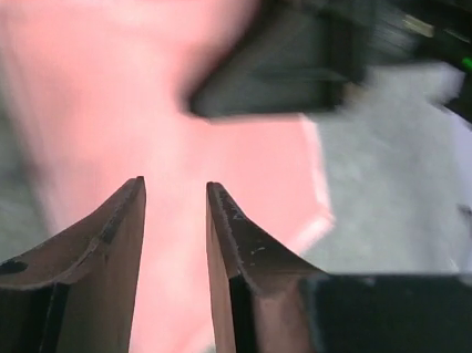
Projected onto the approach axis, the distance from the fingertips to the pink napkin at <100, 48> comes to 4.3 inches.
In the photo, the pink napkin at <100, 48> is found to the left of the gripper.
